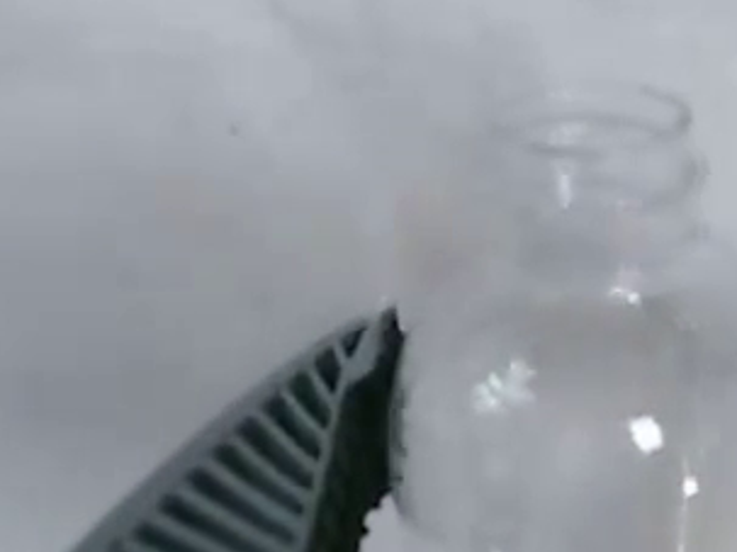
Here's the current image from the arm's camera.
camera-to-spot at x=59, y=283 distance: 13.7cm.
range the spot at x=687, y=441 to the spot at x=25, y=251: 8.0cm.
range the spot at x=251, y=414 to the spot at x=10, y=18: 5.2cm.
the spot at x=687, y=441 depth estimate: 12.1cm.
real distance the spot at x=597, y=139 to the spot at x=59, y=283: 6.6cm.
